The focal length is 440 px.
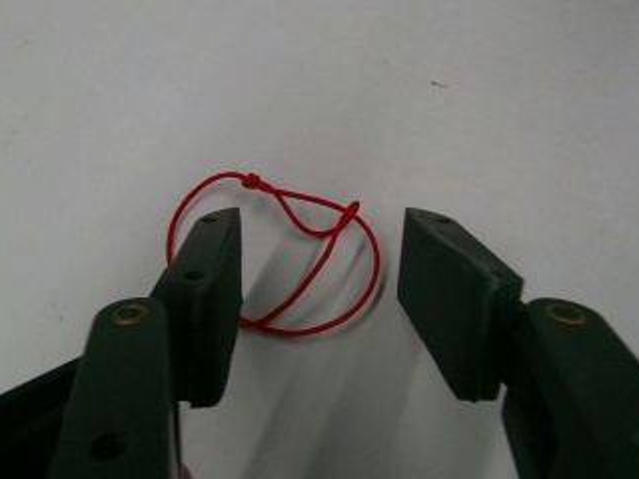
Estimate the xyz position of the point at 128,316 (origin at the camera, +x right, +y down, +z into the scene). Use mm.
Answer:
(-30, 12, 65)

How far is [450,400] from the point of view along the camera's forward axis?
10.9cm

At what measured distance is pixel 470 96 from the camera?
143 millimetres

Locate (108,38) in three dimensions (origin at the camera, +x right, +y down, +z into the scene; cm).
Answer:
(-7.8, -7.5, 15.5)

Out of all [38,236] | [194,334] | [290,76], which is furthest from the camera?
[290,76]

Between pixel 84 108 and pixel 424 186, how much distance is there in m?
0.116

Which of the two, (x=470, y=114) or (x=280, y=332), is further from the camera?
(x=470, y=114)

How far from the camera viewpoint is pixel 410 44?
15.2 centimetres

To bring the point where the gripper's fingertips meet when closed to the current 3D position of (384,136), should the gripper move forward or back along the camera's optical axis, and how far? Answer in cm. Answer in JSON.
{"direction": "forward", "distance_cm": 2.4}

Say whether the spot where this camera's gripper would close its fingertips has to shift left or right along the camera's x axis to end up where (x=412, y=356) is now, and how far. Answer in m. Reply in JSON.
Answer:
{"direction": "right", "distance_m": 0.021}

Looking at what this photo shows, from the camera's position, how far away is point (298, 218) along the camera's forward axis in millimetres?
127

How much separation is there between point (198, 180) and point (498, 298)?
94mm

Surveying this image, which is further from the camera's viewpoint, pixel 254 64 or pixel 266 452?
pixel 254 64

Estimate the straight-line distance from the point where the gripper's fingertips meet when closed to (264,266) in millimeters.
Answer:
19

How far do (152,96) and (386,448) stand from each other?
0.129 meters

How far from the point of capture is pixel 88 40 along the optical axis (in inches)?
6.11

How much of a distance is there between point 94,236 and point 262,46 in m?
0.087

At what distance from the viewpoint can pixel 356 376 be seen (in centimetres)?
11.1

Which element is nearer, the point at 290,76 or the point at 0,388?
the point at 0,388

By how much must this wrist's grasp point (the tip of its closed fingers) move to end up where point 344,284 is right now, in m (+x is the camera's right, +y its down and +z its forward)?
(0.004, 0.005, 0.006)

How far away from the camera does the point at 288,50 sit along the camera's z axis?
15.2 cm

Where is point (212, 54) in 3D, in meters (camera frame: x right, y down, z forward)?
(-0.038, -0.066, 0.151)

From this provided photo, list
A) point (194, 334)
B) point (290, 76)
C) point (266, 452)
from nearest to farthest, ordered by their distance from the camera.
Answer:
1. point (194, 334)
2. point (266, 452)
3. point (290, 76)

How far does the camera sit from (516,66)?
0.148 metres

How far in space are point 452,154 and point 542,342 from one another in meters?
0.083

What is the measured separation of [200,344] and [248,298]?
48mm

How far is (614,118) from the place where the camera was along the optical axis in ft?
0.459
